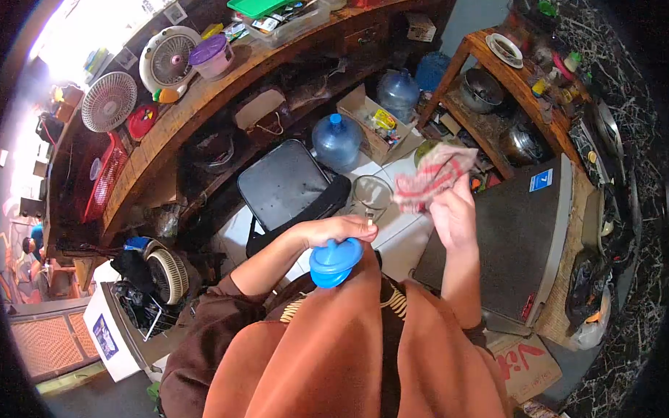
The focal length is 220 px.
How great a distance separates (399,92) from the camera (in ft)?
4.244

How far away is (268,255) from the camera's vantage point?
1.094 feet

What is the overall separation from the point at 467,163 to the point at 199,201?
1176 millimetres

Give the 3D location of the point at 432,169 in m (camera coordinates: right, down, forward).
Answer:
(0.130, -0.054, 0.275)

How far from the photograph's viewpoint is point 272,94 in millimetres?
1321

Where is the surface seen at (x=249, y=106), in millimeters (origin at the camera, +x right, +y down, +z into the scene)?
(-556, -682, 1287)

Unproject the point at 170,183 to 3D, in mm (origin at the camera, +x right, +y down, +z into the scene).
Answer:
(-790, -130, 861)

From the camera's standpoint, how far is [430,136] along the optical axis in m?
1.447

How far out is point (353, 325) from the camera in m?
0.193

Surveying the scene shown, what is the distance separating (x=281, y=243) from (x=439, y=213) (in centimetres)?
23.9

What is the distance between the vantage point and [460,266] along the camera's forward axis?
0.279 metres

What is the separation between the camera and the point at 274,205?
3.445 feet

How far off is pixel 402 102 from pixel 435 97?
282mm

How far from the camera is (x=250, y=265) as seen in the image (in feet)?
1.107

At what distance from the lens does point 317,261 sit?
31.9 cm
